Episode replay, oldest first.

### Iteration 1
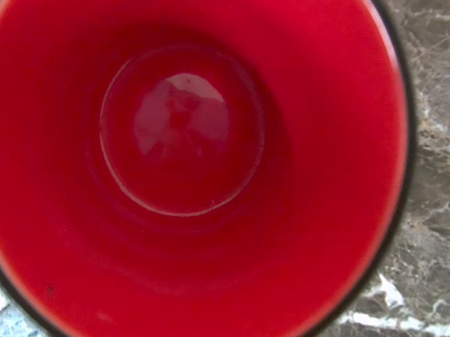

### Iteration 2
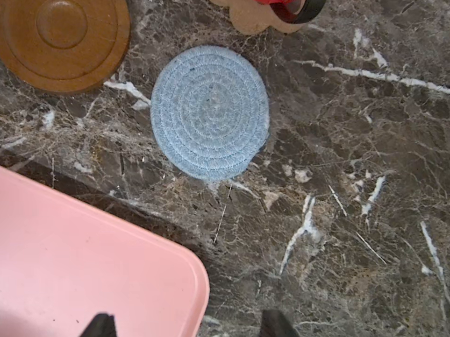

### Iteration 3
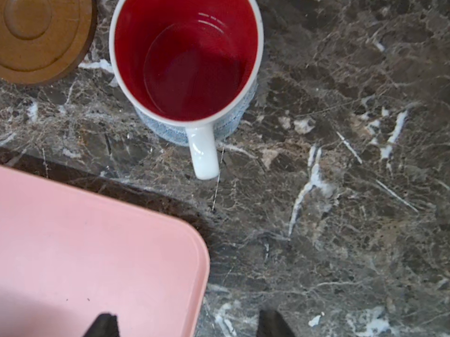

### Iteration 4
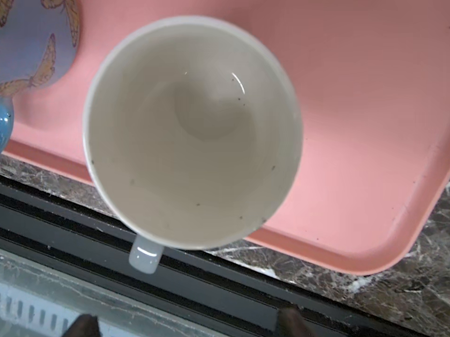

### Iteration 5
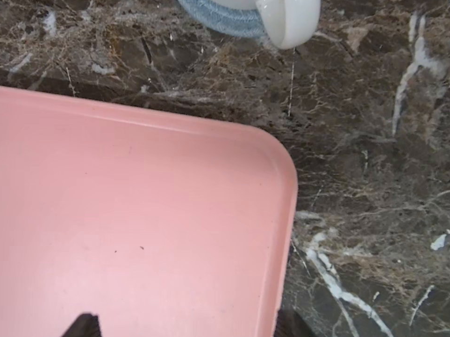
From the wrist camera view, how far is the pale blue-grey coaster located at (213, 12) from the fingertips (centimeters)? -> 16.8 cm
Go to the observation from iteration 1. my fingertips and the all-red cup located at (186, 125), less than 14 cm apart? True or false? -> True
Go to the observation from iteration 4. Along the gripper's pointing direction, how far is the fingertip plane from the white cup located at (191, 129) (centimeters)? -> 13.8 cm
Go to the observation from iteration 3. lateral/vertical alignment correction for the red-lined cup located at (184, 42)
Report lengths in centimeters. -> 0.0 cm to the left and 4.8 cm up
